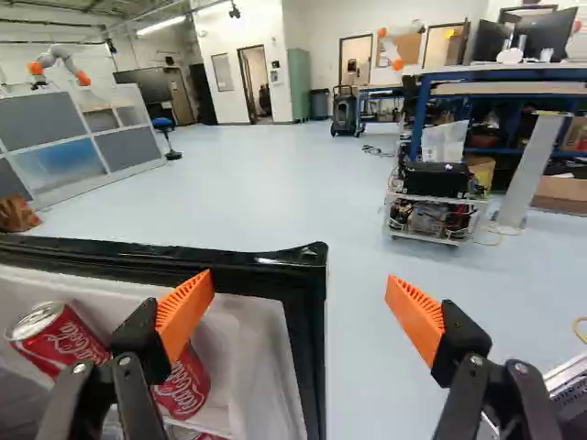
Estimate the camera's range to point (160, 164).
About 3.68 m.

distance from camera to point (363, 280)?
The depth is 1.22 m.

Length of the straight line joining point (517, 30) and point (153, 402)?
I'd say 3.62 m.

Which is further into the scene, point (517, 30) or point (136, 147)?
Point (136, 147) sits farther back.

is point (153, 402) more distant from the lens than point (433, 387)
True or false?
false

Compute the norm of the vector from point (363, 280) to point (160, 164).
About 3.97 m.

